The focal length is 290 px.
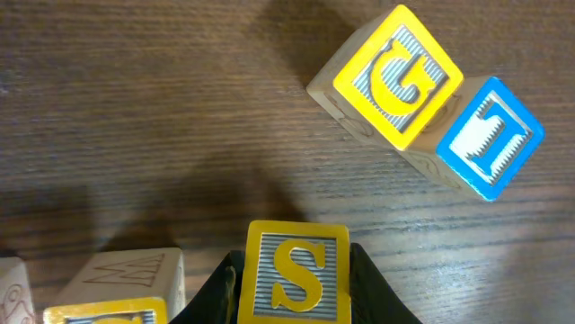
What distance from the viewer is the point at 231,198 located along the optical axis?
11.1 cm

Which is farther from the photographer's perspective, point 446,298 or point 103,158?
point 446,298

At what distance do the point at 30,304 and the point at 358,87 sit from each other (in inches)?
5.27

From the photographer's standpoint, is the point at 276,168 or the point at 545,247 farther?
the point at 545,247

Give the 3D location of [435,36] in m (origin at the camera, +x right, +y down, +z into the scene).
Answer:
(0.059, -0.050, 0.115)

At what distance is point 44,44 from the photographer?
0.092 m

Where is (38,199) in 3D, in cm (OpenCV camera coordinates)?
(-8.5, 1.3, 9.9)

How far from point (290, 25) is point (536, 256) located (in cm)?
16.1

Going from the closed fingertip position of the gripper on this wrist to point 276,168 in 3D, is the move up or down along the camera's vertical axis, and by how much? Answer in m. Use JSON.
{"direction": "up", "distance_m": 0.031}

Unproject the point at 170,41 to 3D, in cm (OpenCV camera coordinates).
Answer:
(-4.0, -4.1, 9.8)

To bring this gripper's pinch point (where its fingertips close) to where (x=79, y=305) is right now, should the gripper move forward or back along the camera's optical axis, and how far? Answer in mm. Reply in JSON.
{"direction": "back", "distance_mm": 18}

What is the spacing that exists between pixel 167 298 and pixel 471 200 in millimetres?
129

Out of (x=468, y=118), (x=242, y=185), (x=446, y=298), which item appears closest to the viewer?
(x=468, y=118)

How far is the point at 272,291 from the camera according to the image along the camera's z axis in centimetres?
8.0

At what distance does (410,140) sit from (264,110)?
0.051m

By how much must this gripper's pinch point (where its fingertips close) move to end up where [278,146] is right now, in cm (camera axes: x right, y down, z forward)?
(-0.3, -4.0, 1.6)

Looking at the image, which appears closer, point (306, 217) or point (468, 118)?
point (468, 118)

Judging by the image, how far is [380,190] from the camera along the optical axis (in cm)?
12.2

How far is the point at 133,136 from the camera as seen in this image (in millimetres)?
101

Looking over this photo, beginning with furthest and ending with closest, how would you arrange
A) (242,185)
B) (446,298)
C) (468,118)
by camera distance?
(446,298), (242,185), (468,118)

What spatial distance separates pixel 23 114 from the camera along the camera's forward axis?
0.094 meters

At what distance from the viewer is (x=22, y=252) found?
0.101 m

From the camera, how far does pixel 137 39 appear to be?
96 mm

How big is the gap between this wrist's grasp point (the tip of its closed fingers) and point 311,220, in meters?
0.028

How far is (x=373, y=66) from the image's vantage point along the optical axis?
0.266 feet

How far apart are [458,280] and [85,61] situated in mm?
177

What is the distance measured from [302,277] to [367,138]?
51mm
